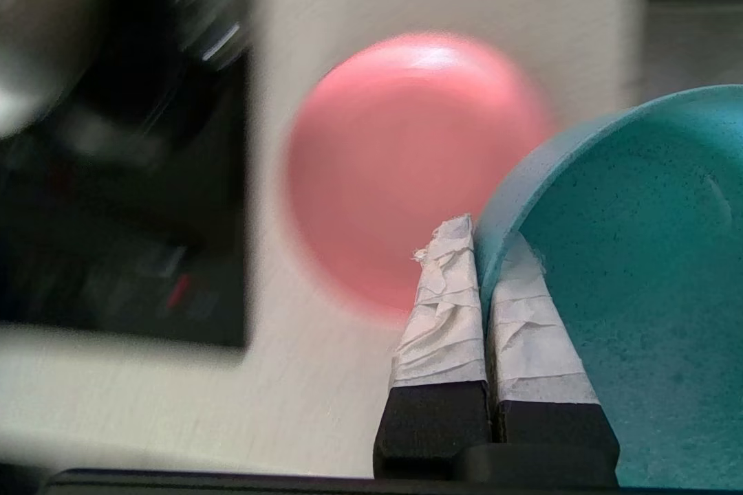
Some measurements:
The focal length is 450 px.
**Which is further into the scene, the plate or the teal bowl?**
As for the plate and the teal bowl, the farther away is the plate.

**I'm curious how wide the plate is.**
The plate has a width of 198 millimetres.

